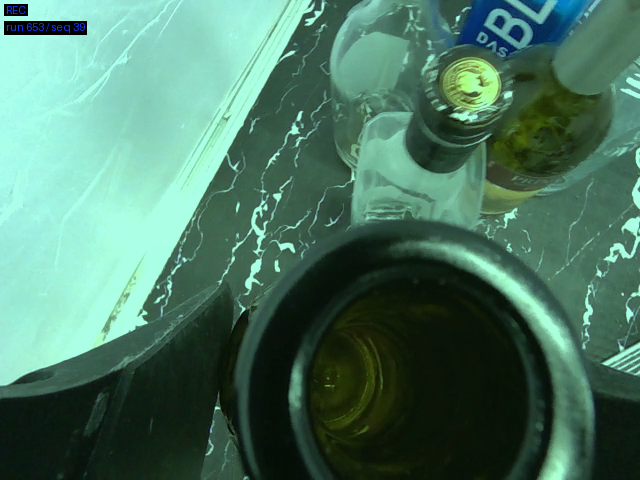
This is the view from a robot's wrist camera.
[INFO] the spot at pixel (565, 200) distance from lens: 0.407 meters
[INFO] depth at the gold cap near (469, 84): 0.135 meters
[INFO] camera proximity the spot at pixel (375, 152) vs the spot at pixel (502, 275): the spot at pixel (502, 275)
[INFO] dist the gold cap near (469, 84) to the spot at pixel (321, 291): 0.103 meters
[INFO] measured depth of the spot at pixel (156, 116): 0.378 meters
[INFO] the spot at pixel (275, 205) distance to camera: 0.420 meters
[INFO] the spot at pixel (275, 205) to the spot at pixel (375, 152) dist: 0.216 meters
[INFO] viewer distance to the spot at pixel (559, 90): 0.199 meters
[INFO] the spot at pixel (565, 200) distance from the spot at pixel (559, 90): 0.245 meters
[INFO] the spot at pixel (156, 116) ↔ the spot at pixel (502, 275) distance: 0.373 meters
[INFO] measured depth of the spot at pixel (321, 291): 0.062 meters
